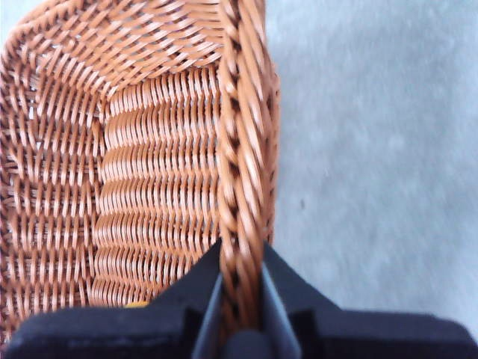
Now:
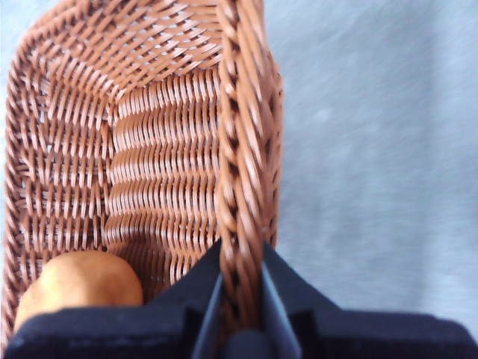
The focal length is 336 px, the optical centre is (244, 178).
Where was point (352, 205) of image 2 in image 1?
[410, 241]
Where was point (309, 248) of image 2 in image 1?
[357, 274]
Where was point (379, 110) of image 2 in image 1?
[456, 150]
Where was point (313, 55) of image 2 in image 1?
[394, 74]
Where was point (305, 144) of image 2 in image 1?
[369, 168]
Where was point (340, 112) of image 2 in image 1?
[414, 143]
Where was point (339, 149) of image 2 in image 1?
[405, 182]
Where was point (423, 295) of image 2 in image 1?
hidden
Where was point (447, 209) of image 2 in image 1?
out of view
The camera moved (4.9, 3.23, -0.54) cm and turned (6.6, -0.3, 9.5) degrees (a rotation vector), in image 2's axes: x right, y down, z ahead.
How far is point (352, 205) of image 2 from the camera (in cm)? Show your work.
Match in image 1: (410, 241)
Lens distortion: small
Without the rotation = (410, 241) rotated by (-6.6, 0.3, -9.5) degrees = (428, 253)
Parallax in x = 428 − 352 = 76 px
Pixels from centre = 428 − 244 = 184 px
Depth = (focal length × move right − pixels from centre × move ahead) ÷ parallax = (336 × 4.9 − 184 × (-0.54)) ÷ 76 = (1646.4 − (-99.36)) ÷ 76 = 1745.76 ÷ 76 = 23.0 cm
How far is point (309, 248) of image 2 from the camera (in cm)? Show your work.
Match in image 1: (357, 274)
Lens distortion: small
Without the rotation = (357, 274) rotated by (-6.6, 0.3, -9.5) degrees = (381, 296)
Parallax in x = 381 − 309 = 72 px
Pixels from centre = 381 − 244 = 137 px
Depth = (focal length × move right − pixels from centre × move ahead) ÷ parallax = (336 × 4.9 − 137 × (-0.54)) ÷ 72 = (1646.4 − (-73.98)) ÷ 72 = 1720.38 ÷ 72 = 23.9 cm
